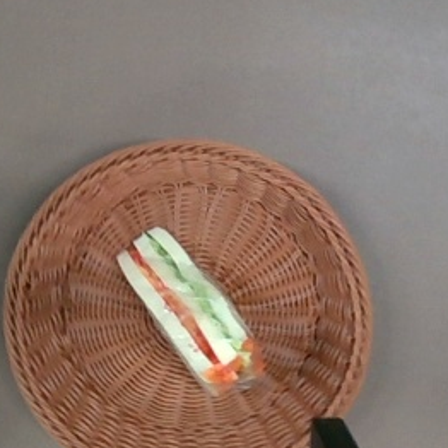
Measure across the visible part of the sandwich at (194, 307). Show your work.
Actual span: about 5.1 cm
Edges: (162, 331), (219, 291)
Apparent span = sqrt((219 - 162)^2 + (331 - 291)^2) = 70 px
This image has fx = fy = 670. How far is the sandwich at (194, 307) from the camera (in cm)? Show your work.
Depth = focal length * actual span / apparent span = 670 * 5.1 / 70 = 48.8 cm
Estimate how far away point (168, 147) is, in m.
0.511
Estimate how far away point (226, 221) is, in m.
0.555
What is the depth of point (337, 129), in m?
0.554
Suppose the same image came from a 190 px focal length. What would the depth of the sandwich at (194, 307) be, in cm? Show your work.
Depth = focal length * actual span / apparent span = 190 * 5.1 / 70 = 13.8 cm
